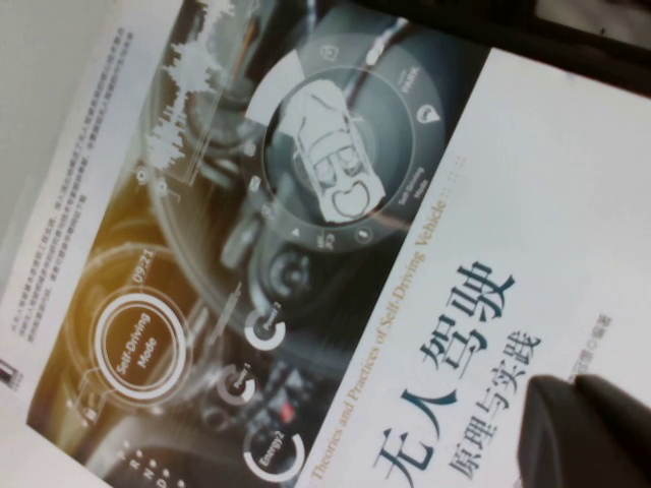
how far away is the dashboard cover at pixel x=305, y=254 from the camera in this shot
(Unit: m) Approximately 0.201m.
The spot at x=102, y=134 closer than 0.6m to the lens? Yes.
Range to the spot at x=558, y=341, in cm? I'd say 17.4cm.
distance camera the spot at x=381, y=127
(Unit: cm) I'd estimate 19.3cm.
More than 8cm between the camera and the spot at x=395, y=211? Yes.
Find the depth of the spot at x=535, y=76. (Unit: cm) Its depth is about 17.8cm.
